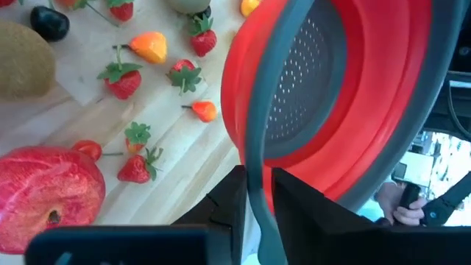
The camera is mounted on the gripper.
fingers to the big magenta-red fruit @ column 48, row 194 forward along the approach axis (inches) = 1.5
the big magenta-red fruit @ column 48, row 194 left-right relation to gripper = left
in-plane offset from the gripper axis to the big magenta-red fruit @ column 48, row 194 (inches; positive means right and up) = -5.4, -1.4
